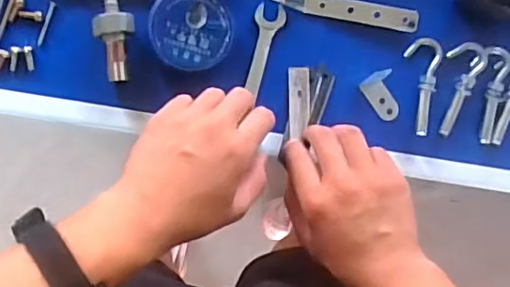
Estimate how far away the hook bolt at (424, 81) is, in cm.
53.3
